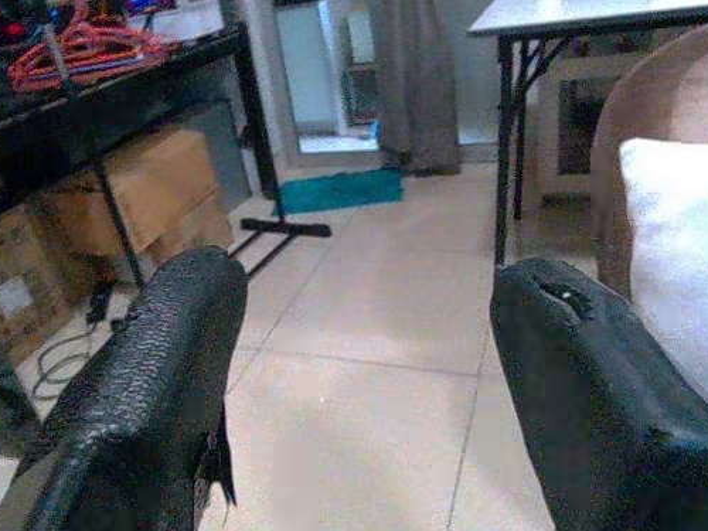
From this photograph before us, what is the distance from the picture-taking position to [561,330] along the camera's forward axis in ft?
0.258

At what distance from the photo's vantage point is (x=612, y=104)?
81.3 cm

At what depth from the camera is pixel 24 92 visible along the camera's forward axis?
1.245 meters

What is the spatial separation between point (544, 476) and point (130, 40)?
136.8cm

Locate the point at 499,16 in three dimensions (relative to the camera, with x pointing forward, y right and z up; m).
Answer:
(1.168, 0.294, 0.506)

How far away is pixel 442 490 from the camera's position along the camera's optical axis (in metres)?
1.046

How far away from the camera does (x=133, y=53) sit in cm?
124.2

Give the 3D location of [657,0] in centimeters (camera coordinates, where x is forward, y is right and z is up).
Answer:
(104.4, 54.4, 47.5)

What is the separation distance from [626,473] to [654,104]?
2.709 feet

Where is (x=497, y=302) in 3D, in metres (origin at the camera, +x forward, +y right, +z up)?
(0.103, 0.025, -0.006)

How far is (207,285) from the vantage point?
84 mm

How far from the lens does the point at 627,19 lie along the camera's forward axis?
3.244 feet

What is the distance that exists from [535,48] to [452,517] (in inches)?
36.07

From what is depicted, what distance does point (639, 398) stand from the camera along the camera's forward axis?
0.066m

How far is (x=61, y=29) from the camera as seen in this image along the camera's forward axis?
1.213 metres

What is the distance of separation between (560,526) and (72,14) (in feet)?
4.671
